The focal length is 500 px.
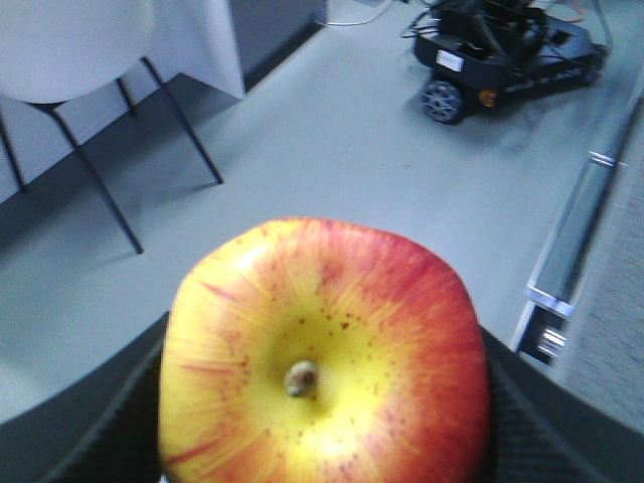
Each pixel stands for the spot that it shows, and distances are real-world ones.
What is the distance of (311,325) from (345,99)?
74.99 inches

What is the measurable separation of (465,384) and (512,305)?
1375 millimetres

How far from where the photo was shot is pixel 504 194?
63.66 inches

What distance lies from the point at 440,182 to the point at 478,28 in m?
0.54

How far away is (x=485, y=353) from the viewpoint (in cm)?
9.6

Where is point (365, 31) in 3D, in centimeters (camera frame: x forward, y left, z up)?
(222.0, -19.9, 86.0)

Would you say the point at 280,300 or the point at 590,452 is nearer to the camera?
the point at 590,452

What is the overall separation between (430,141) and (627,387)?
1.48 metres

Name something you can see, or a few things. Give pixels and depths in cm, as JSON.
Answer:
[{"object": "apple", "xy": [322, 351], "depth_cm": 9.7}]

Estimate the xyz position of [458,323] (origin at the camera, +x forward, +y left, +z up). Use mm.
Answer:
(95, -26, -19)

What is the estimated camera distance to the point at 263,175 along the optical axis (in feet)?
5.52

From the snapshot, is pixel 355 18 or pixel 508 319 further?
pixel 355 18

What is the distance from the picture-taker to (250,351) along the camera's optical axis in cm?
9.2

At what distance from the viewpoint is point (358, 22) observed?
7.411 ft

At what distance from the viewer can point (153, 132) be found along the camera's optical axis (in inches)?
71.49

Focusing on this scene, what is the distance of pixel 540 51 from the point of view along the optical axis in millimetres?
1848

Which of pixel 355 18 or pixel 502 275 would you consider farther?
pixel 355 18

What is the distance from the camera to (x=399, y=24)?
225.2 centimetres
